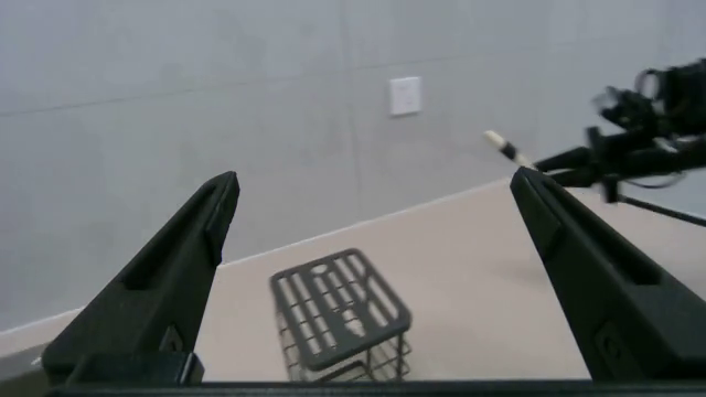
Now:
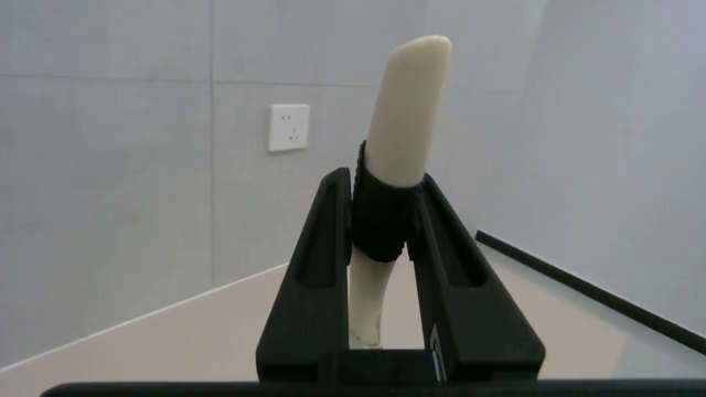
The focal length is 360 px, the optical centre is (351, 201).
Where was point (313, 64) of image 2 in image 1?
[418, 45]
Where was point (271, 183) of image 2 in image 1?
[397, 140]
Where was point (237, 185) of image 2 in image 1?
[372, 142]
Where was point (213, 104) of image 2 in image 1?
[351, 85]
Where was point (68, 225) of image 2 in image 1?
[278, 168]
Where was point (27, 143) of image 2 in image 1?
[258, 119]
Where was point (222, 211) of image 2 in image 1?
[363, 161]
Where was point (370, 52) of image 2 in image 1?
[465, 26]
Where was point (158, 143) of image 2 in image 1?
[321, 114]
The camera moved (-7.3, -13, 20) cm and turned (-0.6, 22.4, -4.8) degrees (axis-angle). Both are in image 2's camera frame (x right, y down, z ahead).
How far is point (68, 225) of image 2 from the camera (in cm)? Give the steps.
Same point in image 1: (278, 168)
Lens distortion: small
Corrected for the turn = (278, 168) rotated by (0.6, -22.4, 4.8) degrees = (114, 144)
Parallax in y = 144 − 225 = -81 px
Pixels from centre = 144 − 201 = -57 px
Depth = (focal length × move down − pixels from centre × move ahead) / parallax = (360 × (-13) − (-57) × 20) / (-81) = (-4680 − (-1140)) / (-81) = -3540 / (-81) = 43.7 cm
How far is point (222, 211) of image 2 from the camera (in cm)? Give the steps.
Same point in image 1: (363, 161)
Lens distortion: small
Corrected for the turn = (363, 161) rotated by (0.6, -22.4, 4.8) degrees = (220, 149)
Parallax in y = 149 − 211 = -62 px
Pixels from centre = 149 − 201 = -52 px
Depth = (focal length × move down − pixels from centre × move ahead) / parallax = (360 × (-13) − (-52) × 20) / (-62) = (-4680 − (-1040)) / (-62) = -3640 / (-62) = 58.7 cm
